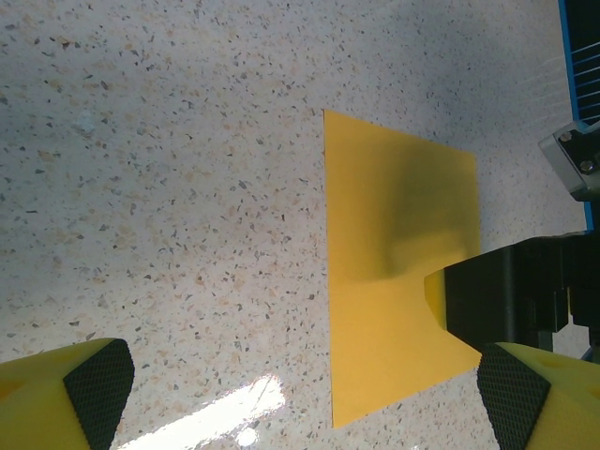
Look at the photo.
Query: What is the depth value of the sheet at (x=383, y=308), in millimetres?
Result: 246
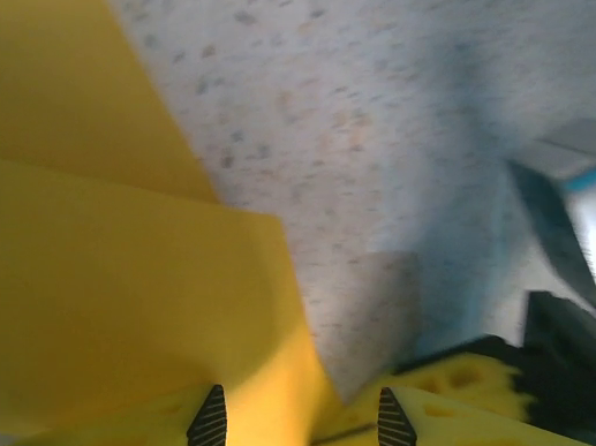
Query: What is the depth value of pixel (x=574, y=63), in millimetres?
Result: 213
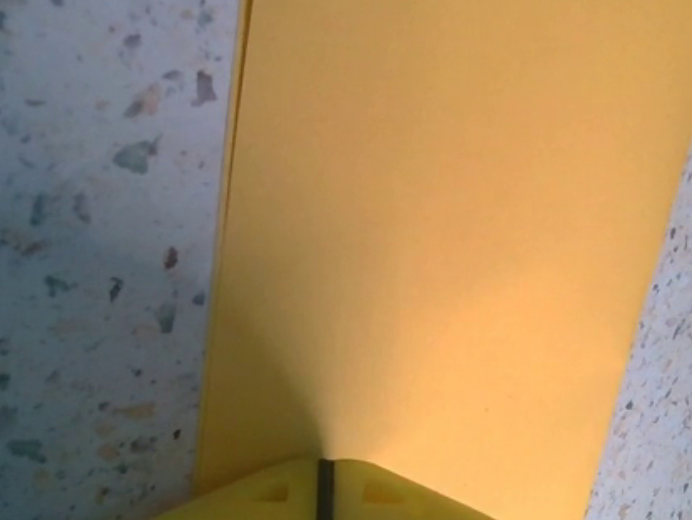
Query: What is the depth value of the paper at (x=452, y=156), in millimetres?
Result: 90
